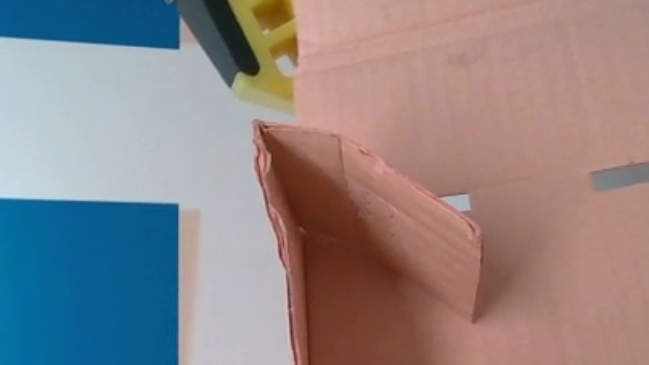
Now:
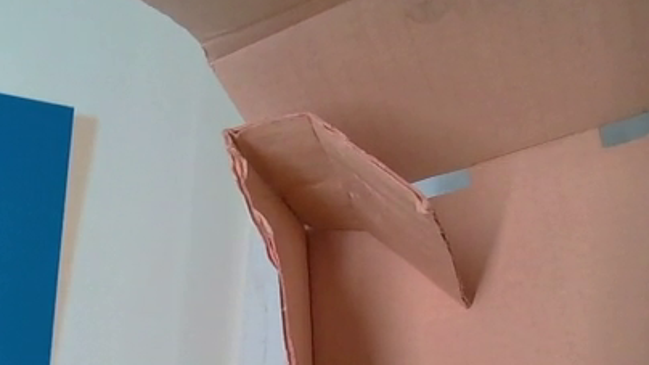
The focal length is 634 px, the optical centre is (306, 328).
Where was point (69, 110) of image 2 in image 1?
[175, 206]
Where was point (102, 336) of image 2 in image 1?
out of view
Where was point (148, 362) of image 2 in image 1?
out of view
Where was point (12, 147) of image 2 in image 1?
[129, 248]
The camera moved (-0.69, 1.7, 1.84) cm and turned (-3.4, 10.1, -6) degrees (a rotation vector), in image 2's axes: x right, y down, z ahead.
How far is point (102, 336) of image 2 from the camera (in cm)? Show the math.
In image 1: out of view, so can't triangulate
Depth by eye ≈ 45.6 cm
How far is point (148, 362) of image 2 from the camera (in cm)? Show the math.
In image 1: out of view, so can't triangulate
Depth by eye ≈ 46.7 cm
